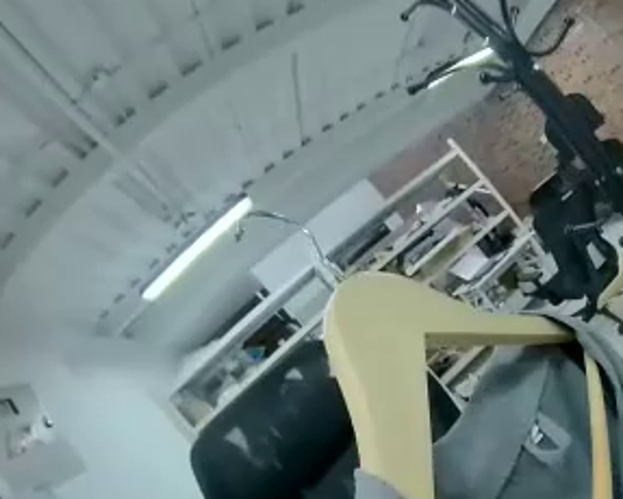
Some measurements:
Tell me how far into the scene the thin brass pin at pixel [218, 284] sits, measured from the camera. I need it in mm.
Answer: I'd need a view that shows the thin brass pin, and this one doesn't.
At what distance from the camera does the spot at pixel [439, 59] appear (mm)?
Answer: 3536 millimetres
